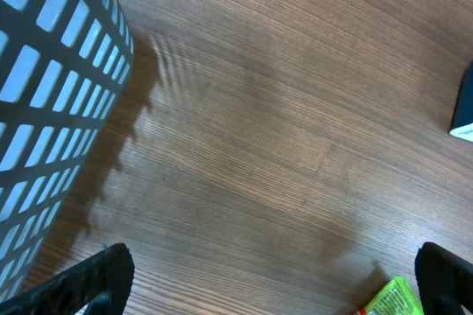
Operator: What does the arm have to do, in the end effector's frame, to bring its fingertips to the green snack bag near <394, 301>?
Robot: Right 5.9 in; down 9.8 in; forward 6.7 in.
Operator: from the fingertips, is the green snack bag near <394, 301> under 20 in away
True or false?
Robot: True.
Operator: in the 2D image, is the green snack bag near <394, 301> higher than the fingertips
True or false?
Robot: False.
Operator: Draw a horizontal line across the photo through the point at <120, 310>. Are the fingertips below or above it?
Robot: Above.
